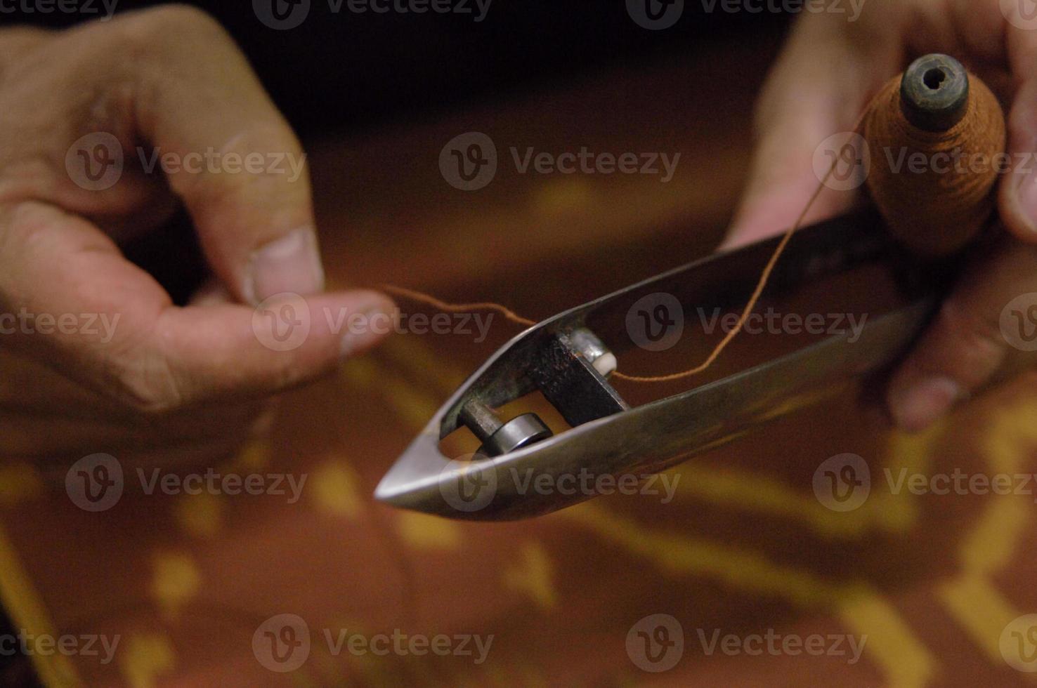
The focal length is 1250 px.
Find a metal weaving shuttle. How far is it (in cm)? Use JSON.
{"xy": [670, 419], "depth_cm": 34.4}
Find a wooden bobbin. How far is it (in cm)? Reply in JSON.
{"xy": [934, 154], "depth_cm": 35.1}
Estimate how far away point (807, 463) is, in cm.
47.2
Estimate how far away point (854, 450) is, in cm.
47.5
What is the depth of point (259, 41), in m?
0.522
